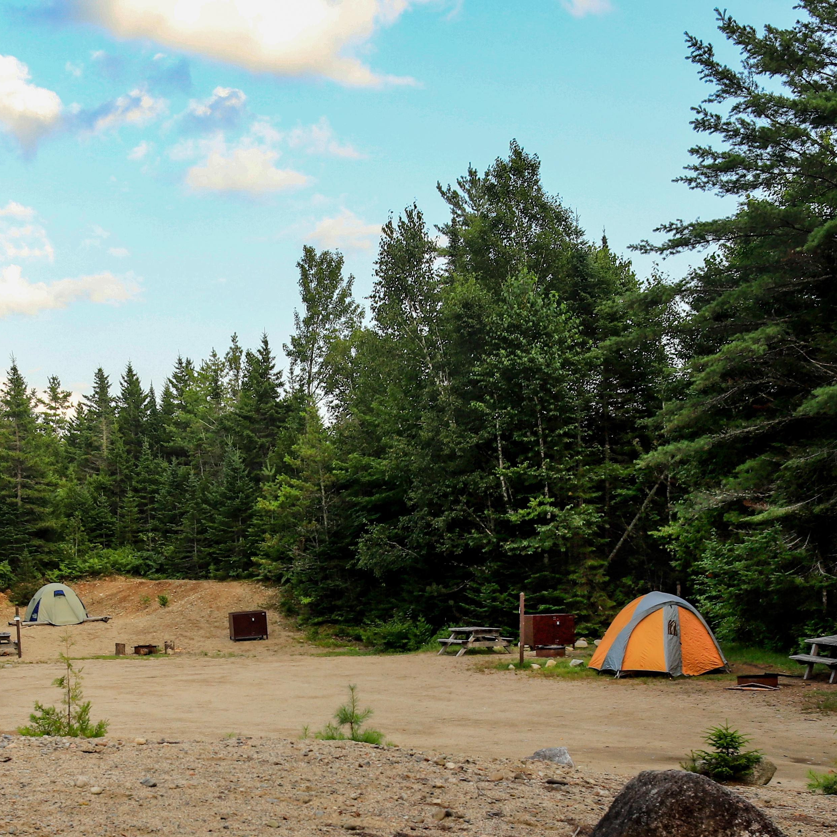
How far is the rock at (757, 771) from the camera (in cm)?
810.9
